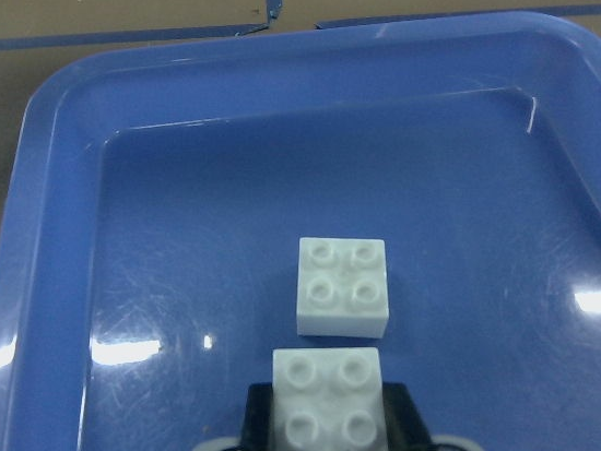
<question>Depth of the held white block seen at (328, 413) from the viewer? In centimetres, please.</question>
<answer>14.3 cm</answer>
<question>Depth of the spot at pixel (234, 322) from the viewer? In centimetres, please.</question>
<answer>19.6 cm</answer>
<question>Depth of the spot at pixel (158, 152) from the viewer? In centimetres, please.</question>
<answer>24.4 cm</answer>
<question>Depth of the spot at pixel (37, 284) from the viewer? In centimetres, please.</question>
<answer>17.8 cm</answer>
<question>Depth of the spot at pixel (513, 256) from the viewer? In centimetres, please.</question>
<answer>21.2 cm</answer>
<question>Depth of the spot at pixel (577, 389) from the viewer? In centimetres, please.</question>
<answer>18.2 cm</answer>
